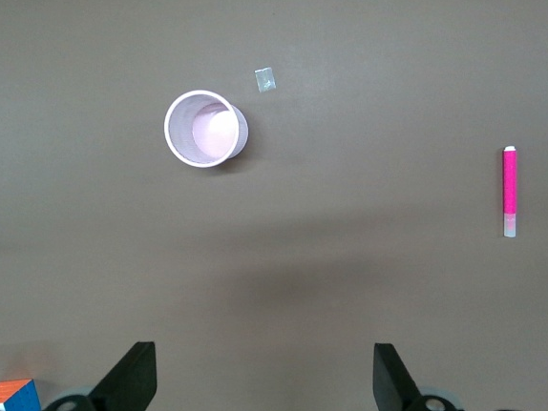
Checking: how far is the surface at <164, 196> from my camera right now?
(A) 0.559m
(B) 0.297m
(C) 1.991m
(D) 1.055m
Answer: (A) 0.559m
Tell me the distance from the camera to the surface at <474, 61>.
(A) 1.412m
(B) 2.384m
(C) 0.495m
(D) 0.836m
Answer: (C) 0.495m
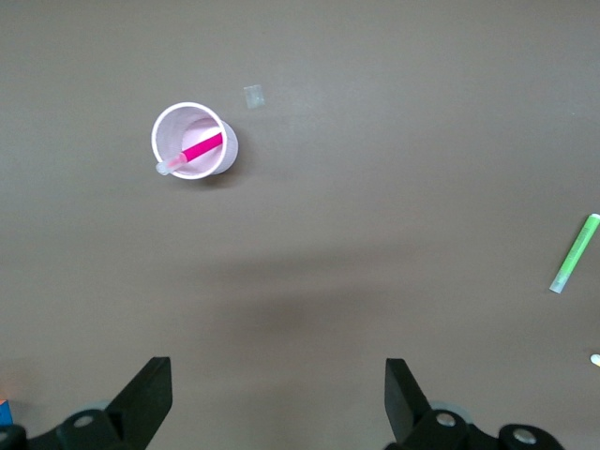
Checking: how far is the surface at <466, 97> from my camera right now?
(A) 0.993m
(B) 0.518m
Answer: (B) 0.518m
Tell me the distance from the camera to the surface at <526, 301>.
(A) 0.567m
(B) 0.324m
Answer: (A) 0.567m
